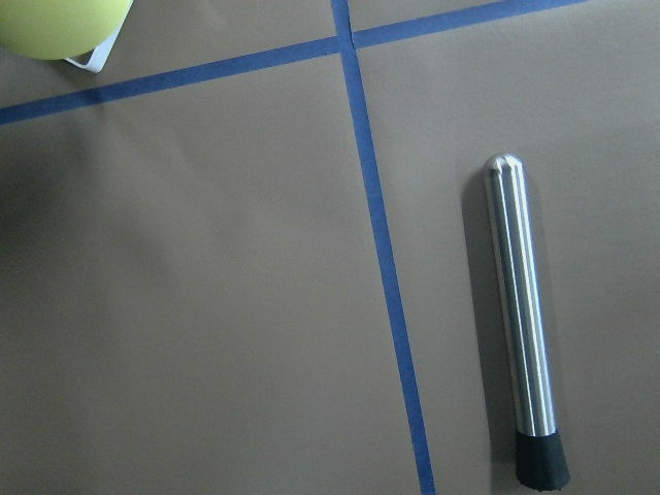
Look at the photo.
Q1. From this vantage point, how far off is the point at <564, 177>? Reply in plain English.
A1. About 0.297 meters from the camera.

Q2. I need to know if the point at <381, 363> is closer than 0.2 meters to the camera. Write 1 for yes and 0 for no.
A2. 0

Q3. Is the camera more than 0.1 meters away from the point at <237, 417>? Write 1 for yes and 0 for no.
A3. 1

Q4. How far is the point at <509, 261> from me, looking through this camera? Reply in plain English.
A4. 0.288 meters.

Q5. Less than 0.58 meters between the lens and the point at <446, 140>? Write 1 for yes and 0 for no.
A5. 1

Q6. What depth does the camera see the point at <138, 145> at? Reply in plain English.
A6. Estimated at 0.301 meters.

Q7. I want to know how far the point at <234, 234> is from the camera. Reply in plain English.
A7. I'd say 0.307 meters.

